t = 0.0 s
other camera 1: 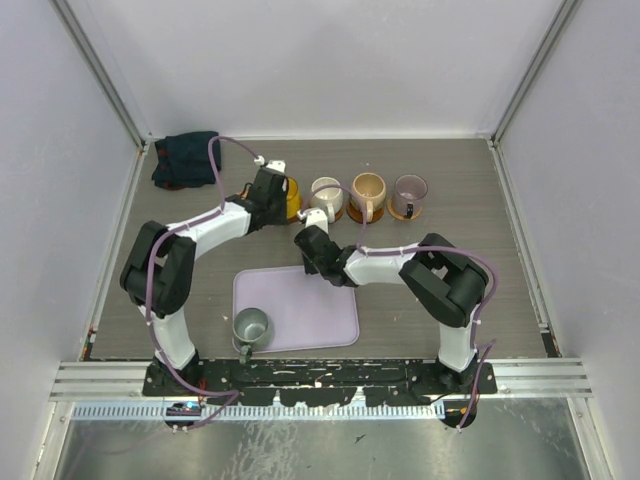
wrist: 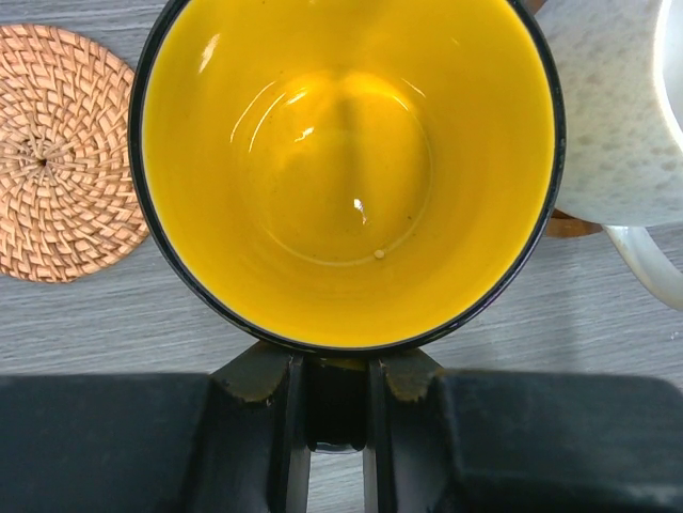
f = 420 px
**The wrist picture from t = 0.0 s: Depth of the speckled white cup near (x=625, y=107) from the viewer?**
4.4 inches

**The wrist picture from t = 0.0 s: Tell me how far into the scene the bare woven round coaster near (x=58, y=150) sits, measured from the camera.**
6.9 inches

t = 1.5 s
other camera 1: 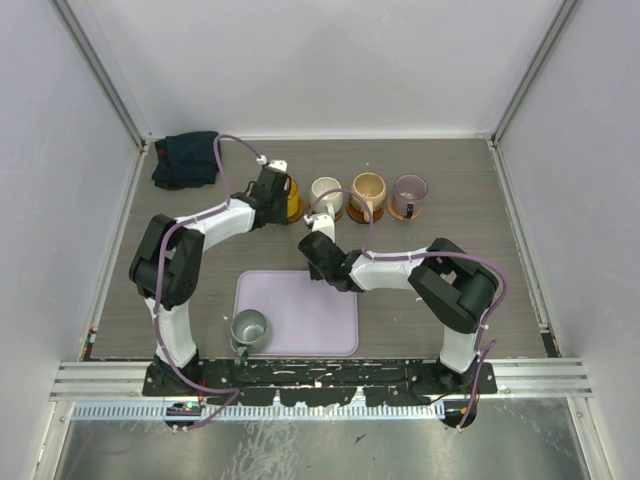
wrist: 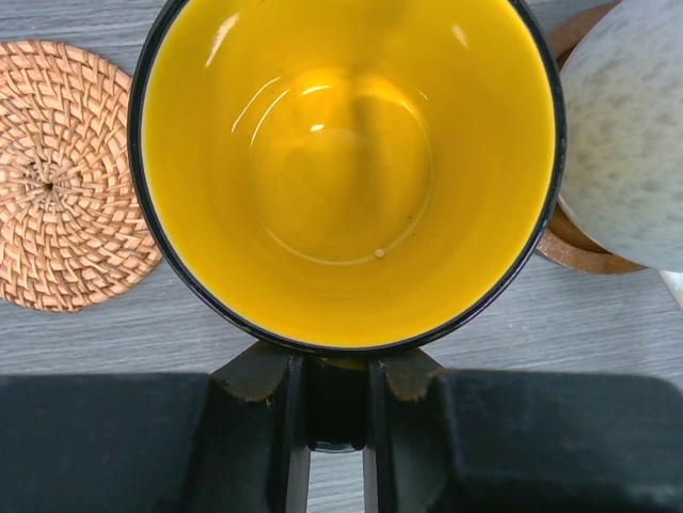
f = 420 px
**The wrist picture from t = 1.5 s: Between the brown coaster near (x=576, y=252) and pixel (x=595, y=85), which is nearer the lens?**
pixel (x=595, y=85)

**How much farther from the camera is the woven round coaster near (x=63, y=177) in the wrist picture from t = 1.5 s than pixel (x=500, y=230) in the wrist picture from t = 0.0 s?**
2.9 inches

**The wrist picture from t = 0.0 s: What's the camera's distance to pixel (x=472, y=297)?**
3.4 inches

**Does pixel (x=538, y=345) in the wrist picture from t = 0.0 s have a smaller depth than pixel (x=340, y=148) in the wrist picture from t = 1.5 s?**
no

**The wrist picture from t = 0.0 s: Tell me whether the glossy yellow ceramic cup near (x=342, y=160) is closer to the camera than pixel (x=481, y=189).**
no

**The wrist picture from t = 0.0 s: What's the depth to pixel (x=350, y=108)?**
5.2 inches

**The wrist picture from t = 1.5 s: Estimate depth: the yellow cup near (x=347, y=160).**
5.8 inches

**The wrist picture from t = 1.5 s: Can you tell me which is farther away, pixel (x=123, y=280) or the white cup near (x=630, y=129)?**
pixel (x=123, y=280)

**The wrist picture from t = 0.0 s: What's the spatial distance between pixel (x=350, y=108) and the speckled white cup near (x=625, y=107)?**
3.0 inches

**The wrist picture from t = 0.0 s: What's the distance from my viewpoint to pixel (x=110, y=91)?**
6.9 inches

